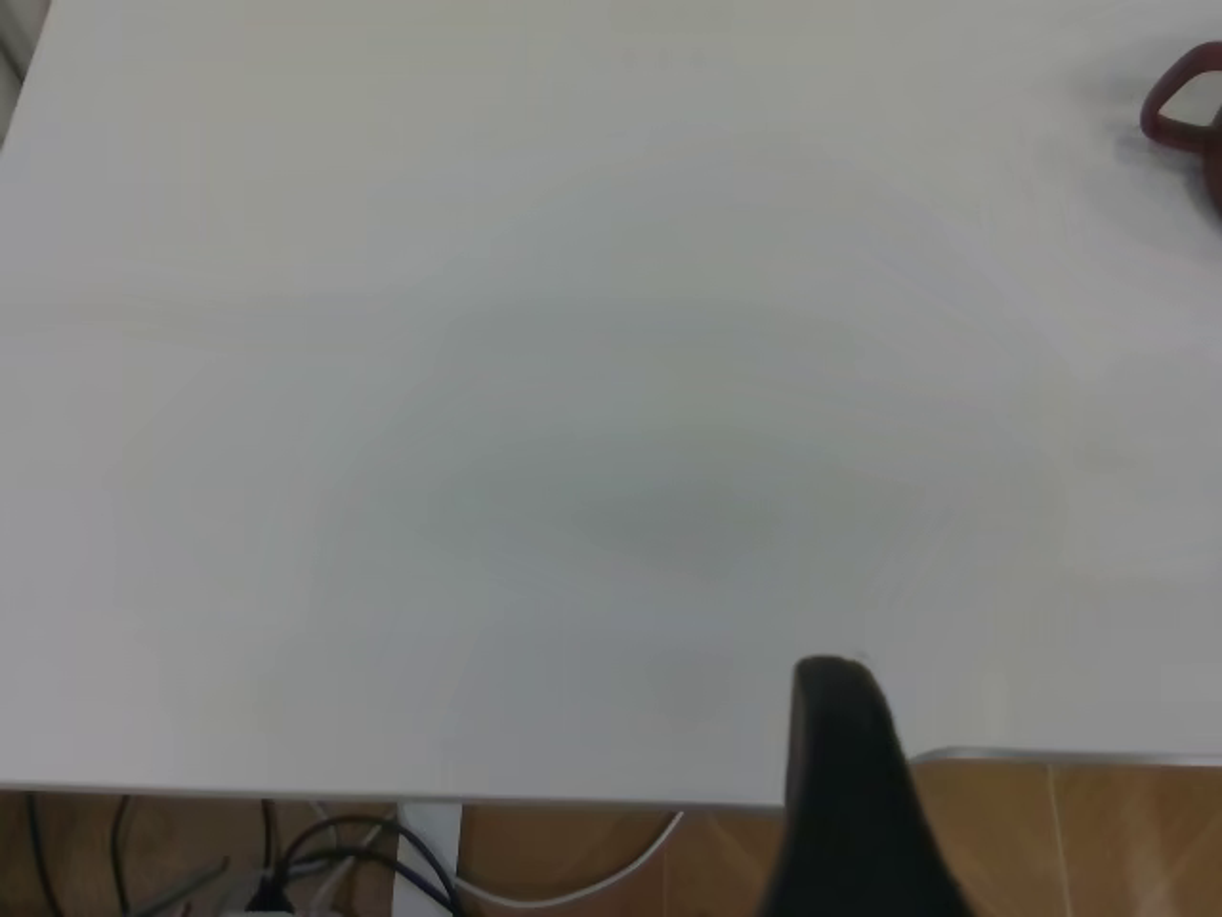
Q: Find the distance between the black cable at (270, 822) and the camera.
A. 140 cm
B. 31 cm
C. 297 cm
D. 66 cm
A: A
